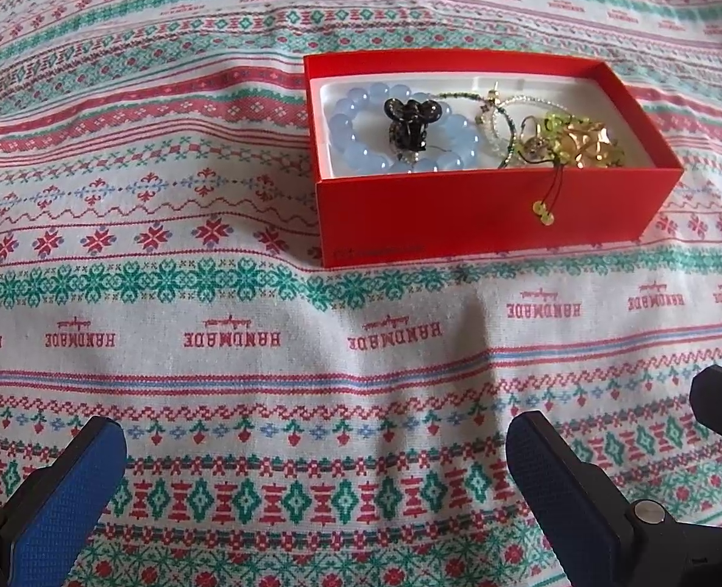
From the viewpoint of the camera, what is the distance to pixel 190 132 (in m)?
0.225

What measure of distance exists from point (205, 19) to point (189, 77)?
0.219 feet

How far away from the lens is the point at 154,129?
0.227 meters

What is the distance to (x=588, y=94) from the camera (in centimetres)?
22.2

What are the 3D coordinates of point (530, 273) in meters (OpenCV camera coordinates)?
(0.081, -0.009, 0.201)

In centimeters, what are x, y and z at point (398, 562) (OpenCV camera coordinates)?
(1.6, 9.9, 14.4)

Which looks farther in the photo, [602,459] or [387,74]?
[387,74]

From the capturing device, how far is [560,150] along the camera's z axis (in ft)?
0.648

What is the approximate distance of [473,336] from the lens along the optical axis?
0.622 ft

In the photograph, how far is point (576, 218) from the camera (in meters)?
0.197

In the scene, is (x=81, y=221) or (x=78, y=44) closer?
(x=81, y=221)

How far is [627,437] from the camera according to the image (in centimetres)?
17.0

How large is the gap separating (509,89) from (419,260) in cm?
11.3

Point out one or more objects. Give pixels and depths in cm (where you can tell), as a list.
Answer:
- patterned cloth (137, 259): 18.6 cm
- red box (496, 211): 18.6 cm
- pale blue bead bracelet (348, 145)

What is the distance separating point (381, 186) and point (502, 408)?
0.102 m

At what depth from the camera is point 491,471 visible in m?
0.163

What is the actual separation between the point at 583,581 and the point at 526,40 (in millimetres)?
347

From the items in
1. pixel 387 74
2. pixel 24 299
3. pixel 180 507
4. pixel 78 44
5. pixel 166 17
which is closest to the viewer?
pixel 180 507
